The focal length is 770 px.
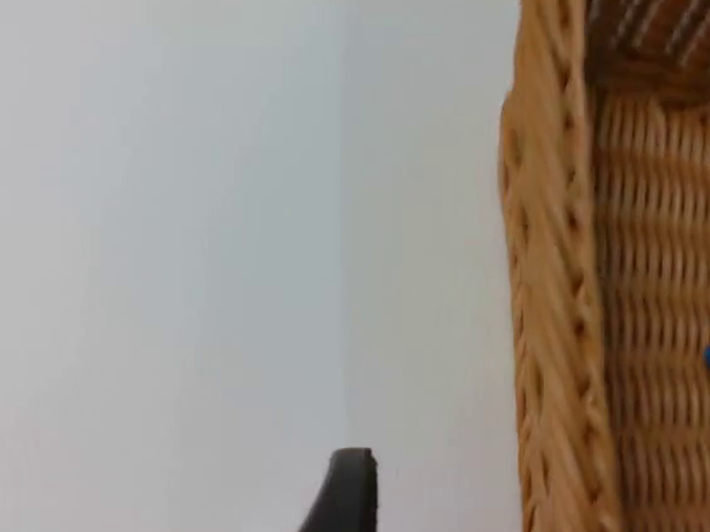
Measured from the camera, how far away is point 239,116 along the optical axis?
9.98 inches

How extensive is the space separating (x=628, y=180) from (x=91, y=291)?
0.19 meters

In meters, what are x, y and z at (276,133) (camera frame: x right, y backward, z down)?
(-0.026, -0.257, -0.044)

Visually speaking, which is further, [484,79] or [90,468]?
[484,79]

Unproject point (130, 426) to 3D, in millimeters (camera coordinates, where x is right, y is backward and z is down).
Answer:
(-64, -221, 46)

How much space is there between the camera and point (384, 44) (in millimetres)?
280

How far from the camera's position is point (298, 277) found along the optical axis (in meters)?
0.25

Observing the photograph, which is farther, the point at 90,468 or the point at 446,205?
the point at 446,205

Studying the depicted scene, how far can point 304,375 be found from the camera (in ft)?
0.79

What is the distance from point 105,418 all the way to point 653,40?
23.1 centimetres

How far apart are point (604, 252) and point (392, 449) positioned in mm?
101

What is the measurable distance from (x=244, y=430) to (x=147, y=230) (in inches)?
2.65

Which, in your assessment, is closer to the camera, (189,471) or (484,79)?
(189,471)

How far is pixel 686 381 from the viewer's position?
269 millimetres

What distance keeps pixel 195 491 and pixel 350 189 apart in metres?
0.11

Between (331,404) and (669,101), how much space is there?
0.17 metres

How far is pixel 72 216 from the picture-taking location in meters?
0.23

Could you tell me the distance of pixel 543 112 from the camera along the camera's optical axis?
21.0 centimetres

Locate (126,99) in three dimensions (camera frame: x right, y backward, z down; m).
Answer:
(-0.071, -0.241, -0.051)

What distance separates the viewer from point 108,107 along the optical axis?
0.24m

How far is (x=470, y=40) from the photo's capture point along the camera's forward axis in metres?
0.29
